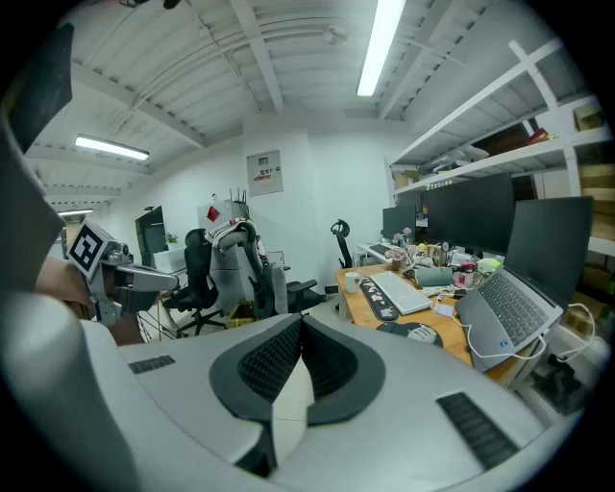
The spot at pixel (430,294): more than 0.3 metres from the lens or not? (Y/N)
Y

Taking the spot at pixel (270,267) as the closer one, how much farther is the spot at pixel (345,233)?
0.28 metres

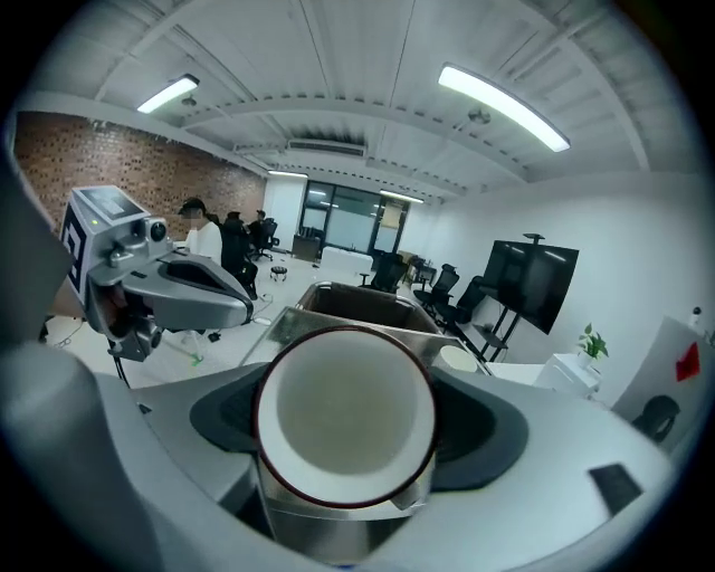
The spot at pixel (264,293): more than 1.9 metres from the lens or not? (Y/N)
Y

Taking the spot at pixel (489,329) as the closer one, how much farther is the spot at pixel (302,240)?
3.48 metres

